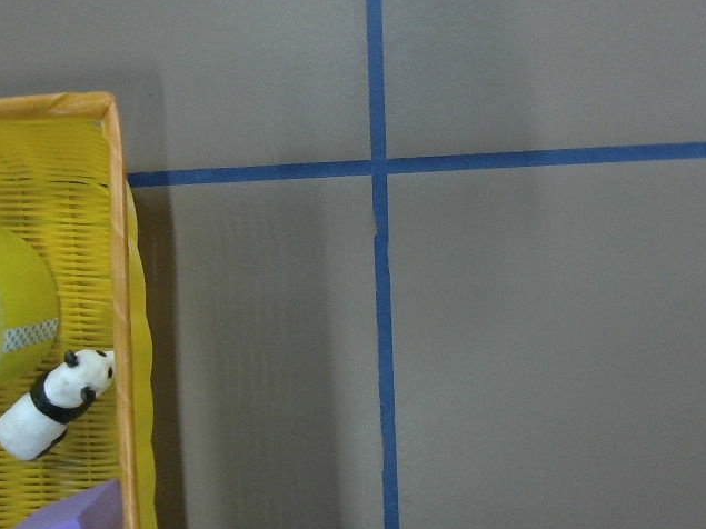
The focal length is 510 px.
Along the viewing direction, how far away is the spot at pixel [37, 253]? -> About 35.4 cm.
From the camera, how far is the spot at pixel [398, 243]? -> About 34.3 cm.
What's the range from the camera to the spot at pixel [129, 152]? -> About 35.5 cm.
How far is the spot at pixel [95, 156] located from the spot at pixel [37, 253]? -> About 8.7 cm.
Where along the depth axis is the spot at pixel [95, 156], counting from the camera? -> About 32.3 cm.
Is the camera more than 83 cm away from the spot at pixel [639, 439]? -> Nope.
